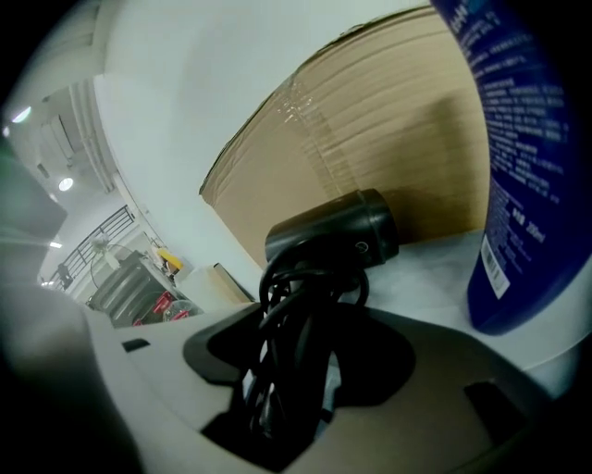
Estimate how far from the lens the black hair dryer at 338,231 is.
Answer: 10.1cm
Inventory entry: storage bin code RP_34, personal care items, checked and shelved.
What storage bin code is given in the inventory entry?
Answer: RP_34
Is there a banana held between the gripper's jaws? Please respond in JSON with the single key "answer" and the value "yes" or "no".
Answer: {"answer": "no"}
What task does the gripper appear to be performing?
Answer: Handling a black corded appliance
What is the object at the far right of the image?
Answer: A blue bottle
